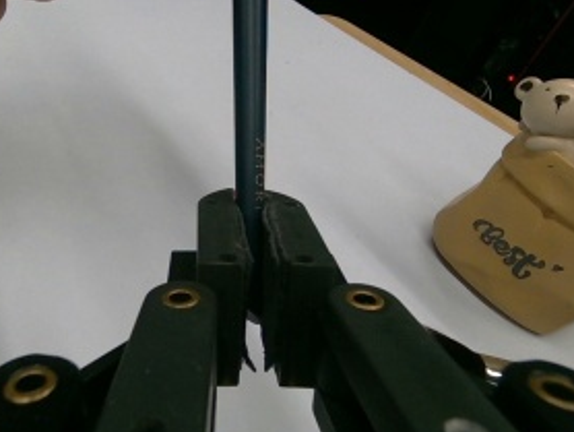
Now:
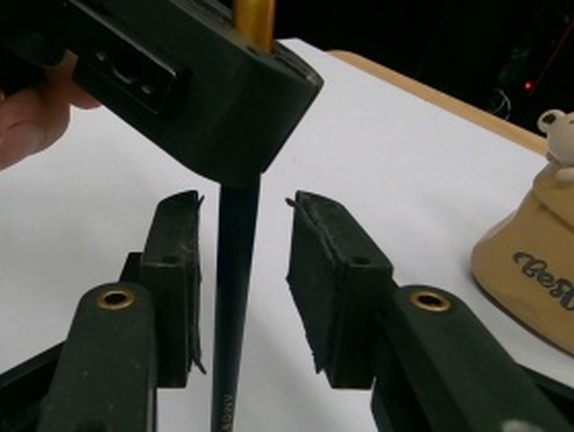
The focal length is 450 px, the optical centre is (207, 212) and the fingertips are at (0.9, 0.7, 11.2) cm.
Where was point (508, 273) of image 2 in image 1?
[467, 241]
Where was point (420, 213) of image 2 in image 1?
[389, 178]
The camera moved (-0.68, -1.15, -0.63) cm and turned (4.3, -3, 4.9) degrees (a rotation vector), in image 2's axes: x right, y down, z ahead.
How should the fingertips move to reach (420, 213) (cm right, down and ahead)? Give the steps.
Same point in image 1: (389, 178)
Lens distortion: small
Without the rotation = (389, 178) rotated by (-4.3, 3, -4.9) degrees = (414, 195)
Parallax in y = 195 − 213 = -18 px
Pixels from centre = 195 − 212 = -17 px
Depth = (focal length × move down − pixels from centre × move ahead) ÷ parallax = (450 × (-1.15) − (-17) × (-0.63)) ÷ (-18) = (-517.5 − 10.71) ÷ (-18) = -528.21 ÷ (-18) = 29.3 cm
Right of the camera = (x − centre x) × depth ÷ focal length = (420 − 207) × 29.3 ÷ 450 = 13.9 cm
Down from the camera = (y − centre y) × depth ÷ focal length = (213 − 212) × 29.3 ÷ 450 = 0.1 cm
From the fingertips = (right, down, depth) − fingertips = (13.9, 0.1, 29.3) − (0.9, 0.7, 11.2) = (13.0, -0.6, 18.1) cm
Between the fingers? no
